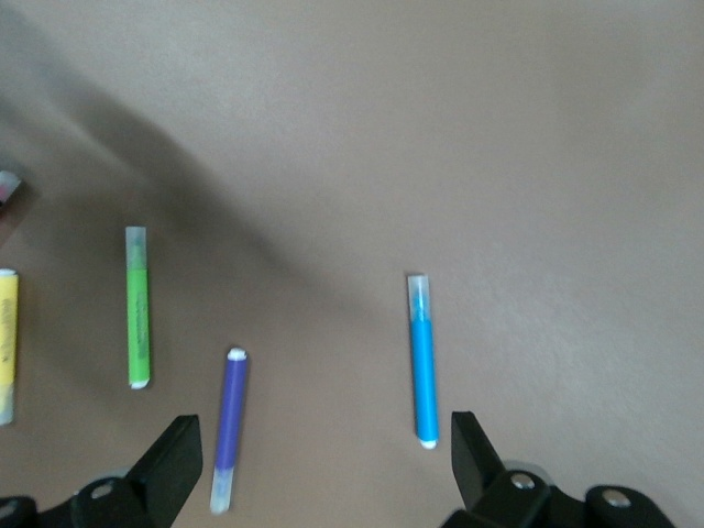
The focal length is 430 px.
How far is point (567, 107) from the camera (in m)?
0.32
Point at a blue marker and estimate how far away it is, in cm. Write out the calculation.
Position in the image: (421, 363)
Opposite edges: (418, 274), (428, 448)
Span in the image = sqrt((428 - 418)^2 + (448 - 274)^2) = 174 px
Physical span: about 13.5 cm
Distance = focal length * physical span / span in the image = 430 * 13.5 / 174 = 33.4 cm
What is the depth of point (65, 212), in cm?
35.9
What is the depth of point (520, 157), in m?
0.33
